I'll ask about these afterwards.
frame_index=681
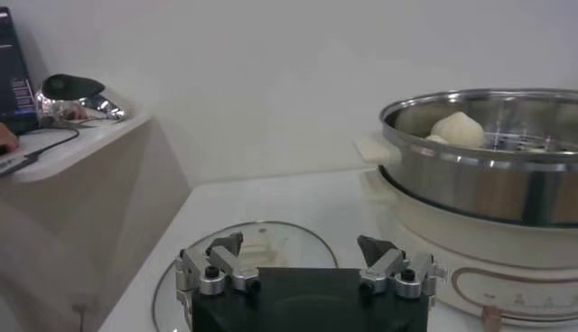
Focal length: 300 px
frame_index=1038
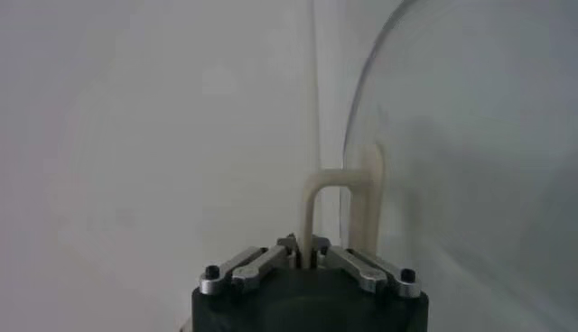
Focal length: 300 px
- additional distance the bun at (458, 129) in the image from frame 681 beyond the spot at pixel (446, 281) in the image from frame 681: 3.8 in.
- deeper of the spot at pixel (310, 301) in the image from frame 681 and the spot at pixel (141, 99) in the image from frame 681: The spot at pixel (141, 99) in the image from frame 681.
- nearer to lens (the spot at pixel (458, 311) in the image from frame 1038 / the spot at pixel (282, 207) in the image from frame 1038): The spot at pixel (458, 311) in the image from frame 1038.
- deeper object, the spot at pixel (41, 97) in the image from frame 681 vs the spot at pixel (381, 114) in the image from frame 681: The spot at pixel (41, 97) in the image from frame 681.
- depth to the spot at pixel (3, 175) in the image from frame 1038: 19.6 in.
